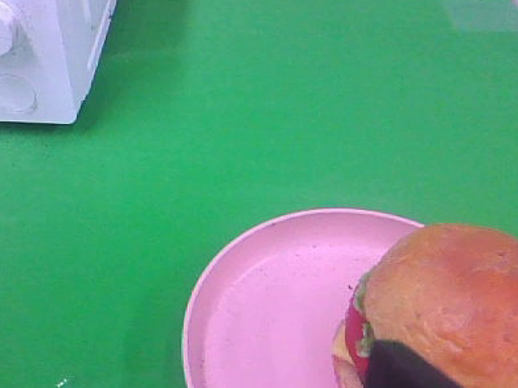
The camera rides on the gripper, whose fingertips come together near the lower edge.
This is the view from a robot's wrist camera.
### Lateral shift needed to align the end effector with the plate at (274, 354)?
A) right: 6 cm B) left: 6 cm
A)

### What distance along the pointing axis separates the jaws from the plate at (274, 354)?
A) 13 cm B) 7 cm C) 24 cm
C)

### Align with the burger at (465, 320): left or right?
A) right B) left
A)

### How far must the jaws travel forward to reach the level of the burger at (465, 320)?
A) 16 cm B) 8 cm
A)

